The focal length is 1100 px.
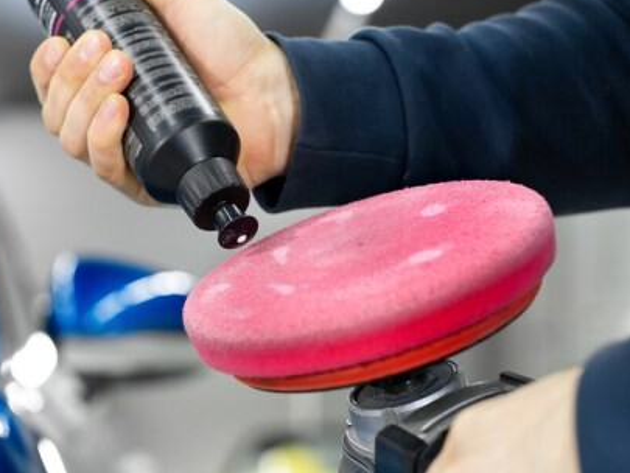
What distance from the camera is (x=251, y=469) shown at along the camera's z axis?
5543 mm

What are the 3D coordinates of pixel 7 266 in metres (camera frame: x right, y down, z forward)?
(-0.52, 0.05, 1.82)

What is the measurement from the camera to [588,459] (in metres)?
0.53

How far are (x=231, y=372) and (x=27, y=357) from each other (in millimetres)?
985

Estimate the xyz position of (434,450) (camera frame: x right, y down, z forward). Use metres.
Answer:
(0.07, 0.12, 0.63)

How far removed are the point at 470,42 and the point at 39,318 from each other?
1.20 m

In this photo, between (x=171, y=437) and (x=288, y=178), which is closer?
(x=288, y=178)

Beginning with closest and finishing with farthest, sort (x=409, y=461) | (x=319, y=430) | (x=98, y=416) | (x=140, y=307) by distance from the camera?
(x=409, y=461) < (x=140, y=307) < (x=98, y=416) < (x=319, y=430)

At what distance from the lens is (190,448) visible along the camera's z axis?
8.03 metres

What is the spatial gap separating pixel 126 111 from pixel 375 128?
23cm

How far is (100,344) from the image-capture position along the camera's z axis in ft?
5.56

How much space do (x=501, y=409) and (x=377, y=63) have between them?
0.51m

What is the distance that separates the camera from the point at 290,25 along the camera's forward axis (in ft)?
21.9

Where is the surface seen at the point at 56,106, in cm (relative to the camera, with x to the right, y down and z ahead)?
(-26, -13, 108)

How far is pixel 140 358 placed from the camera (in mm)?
1786

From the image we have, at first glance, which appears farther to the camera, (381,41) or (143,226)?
(143,226)

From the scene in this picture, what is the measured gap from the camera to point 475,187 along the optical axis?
2.63 ft

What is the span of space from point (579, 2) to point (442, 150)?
24 centimetres

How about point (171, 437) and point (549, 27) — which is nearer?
point (549, 27)

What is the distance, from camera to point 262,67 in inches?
43.5

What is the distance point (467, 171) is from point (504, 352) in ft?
19.8

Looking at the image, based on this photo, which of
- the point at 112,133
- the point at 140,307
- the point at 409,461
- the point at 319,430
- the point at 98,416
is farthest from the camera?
the point at 319,430

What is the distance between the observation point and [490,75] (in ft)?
3.56
